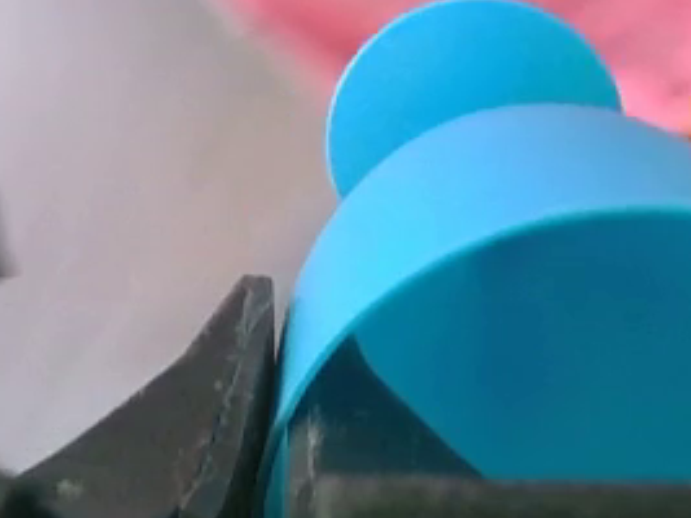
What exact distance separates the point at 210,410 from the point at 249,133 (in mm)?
974

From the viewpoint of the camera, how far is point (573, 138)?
4.42 inches

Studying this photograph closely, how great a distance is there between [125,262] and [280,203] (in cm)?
18.0

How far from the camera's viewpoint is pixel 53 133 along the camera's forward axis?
952 mm

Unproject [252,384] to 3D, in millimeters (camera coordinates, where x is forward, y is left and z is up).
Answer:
(103, 9, -12)

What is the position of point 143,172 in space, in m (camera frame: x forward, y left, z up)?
(1.013, 0.204, 0.089)

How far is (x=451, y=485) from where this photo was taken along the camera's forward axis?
0.035 metres

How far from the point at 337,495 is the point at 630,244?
0.432ft

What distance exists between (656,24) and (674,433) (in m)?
0.774

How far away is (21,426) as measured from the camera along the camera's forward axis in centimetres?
104.7

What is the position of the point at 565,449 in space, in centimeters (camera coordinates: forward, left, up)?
(16.1, -3.4, -2.9)

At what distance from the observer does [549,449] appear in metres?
0.161

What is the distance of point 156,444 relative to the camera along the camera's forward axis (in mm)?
87

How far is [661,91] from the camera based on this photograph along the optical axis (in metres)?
0.804

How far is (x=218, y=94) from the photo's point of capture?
102.1 centimetres

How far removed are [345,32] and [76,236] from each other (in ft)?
1.338

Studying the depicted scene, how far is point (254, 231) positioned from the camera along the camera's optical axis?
43.28 inches

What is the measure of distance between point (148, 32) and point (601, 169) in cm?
91.3
